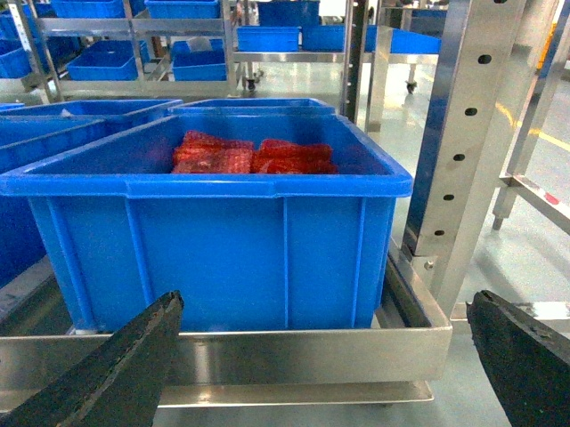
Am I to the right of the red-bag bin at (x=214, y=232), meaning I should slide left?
Yes
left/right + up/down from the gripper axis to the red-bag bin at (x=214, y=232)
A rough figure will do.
Left 3 in; down 4 in
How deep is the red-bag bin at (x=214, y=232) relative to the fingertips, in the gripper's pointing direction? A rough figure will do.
7 in
